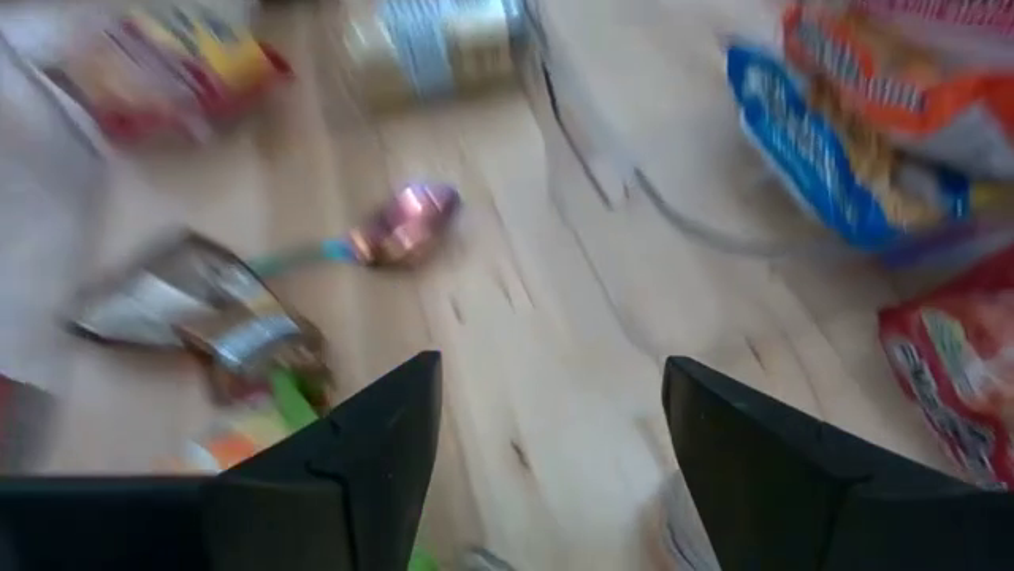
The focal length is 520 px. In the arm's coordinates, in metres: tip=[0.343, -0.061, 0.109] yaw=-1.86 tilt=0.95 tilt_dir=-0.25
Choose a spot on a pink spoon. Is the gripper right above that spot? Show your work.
Pink spoon: pixel (403, 221)
Spot straight below the gripper: (551, 497)
Gap right in the picture ≈ -0.070 m
Gap up in the picture ≈ 0.130 m
Picture right, in the arm's axes = (cos(yaw), sin(yaw)) = (cos(-1.86), sin(-1.86)) = (-0.285, -0.958)
Picture up, in the arm's axes = (-sin(yaw), cos(yaw)) = (0.958, -0.285)
Move = gap right × picture right + gap up × picture up = -0.070 × (-0.285, -0.958) + 0.130 × (0.958, -0.285) = (0.144, 0.030) m
Goal = tip + move = (0.343, -0.061) + (0.144, 0.030) = (0.487, -0.031) m
Distance to move = √(0.144² + 0.030²) = 0.147 m
Lined up (within 0.02 m)? 0.147 ≥ 0.02, so no
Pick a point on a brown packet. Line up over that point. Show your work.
Brown packet: pixel (208, 310)
Spot straight below the gripper: (551, 497)
Gap right in the picture ≈ -0.153 m
Gap up in the picture ≈ 0.076 m
Picture right, in the arm's axes = (cos(yaw), sin(yaw)) = (cos(-1.86), sin(-1.86)) = (-0.285, -0.958)
Picture up, in the arm's axes = (-sin(yaw), cos(yaw)) = (0.958, -0.285)
Move = gap right × picture right + gap up × picture up = -0.153 × (-0.285, -0.958) + 0.076 × (0.958, -0.285) = (0.116, 0.125) m
Goal = tip + move = (0.343, -0.061) + (0.116, 0.125) = (0.459, 0.064) m
Distance to move = √(0.116² + 0.125²) = 0.171 m
Lined up already (within 0.02 m)? 0.171 ≥ 0.02, so no
